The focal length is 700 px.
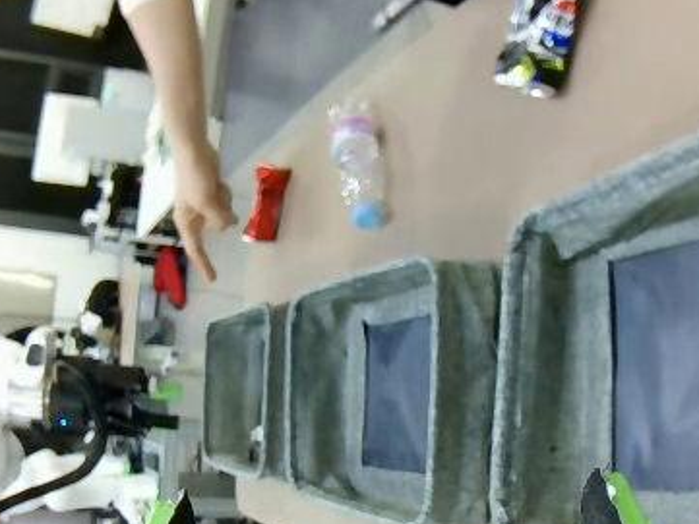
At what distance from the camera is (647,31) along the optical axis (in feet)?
1.541

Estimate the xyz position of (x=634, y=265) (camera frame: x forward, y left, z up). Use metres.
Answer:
(0.448, -0.190, 0.000)

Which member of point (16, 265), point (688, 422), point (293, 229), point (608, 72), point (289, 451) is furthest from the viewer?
point (16, 265)

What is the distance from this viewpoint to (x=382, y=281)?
2.186 feet

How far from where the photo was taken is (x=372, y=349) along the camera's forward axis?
0.767 m

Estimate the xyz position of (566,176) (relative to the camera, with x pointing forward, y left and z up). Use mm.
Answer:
(536, -169, 69)

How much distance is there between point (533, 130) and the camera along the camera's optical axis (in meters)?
0.579

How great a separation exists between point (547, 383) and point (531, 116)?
236 mm

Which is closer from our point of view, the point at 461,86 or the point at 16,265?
the point at 461,86

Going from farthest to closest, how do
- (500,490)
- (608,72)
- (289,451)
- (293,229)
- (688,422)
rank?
(293,229) → (289,451) → (608,72) → (500,490) → (688,422)

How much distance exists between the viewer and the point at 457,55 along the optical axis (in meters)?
0.702

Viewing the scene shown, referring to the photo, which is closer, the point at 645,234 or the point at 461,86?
the point at 645,234

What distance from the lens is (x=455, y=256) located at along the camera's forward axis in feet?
2.168

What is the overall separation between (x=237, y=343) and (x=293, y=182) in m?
0.267

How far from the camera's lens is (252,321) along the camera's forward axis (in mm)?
1075

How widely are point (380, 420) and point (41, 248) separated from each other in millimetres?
5677

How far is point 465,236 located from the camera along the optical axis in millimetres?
652

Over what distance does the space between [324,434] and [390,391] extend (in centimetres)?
10.3

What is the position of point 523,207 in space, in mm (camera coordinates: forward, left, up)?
(578, -145, 46)

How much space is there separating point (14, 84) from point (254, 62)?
88.49 inches

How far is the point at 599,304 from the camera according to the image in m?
0.471

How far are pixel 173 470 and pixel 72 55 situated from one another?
472.1cm
